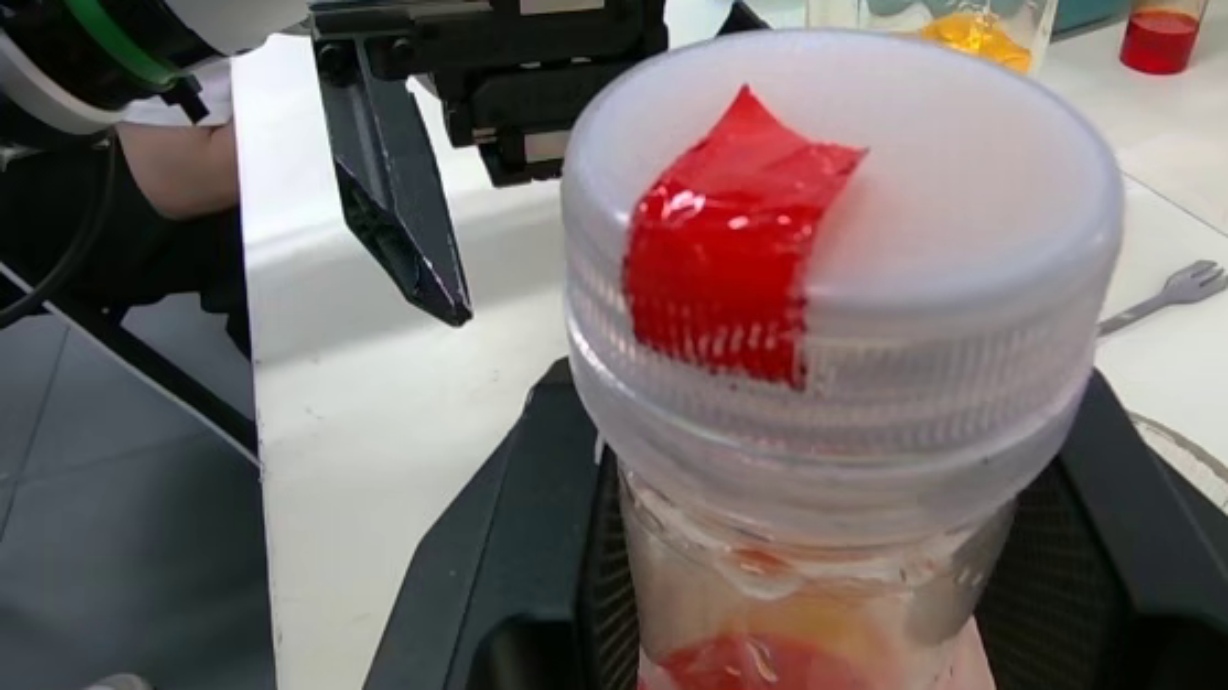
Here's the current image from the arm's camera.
The cap seen at (929, 428) width? -> around 3.6 centimeters
